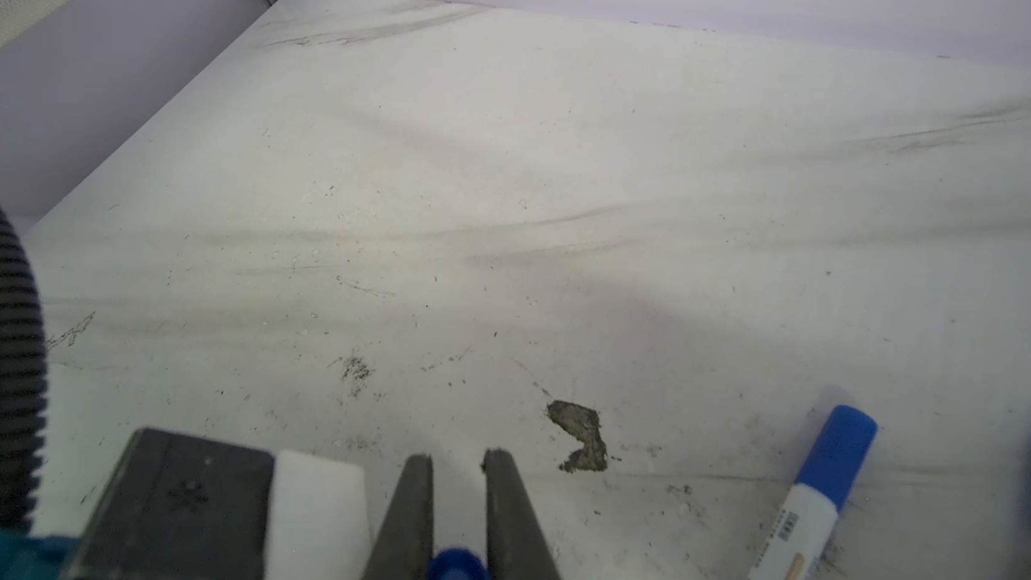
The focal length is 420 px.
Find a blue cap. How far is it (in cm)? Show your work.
Position in the image: (848, 431)
Edges: (819, 492), (860, 411)
Apparent span = sqrt((860 - 819)**2 + (492 - 411)**2) = 91 px
Physical span ~ 3.3 cm
Depth = focal length * physical span / apparent span = 420 * 3.3 / 91 = 15.2 cm
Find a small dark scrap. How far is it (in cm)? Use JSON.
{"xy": [569, 415], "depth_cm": 19.5}
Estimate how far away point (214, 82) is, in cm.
46.5
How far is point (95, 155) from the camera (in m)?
0.474
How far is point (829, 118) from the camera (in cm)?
23.5
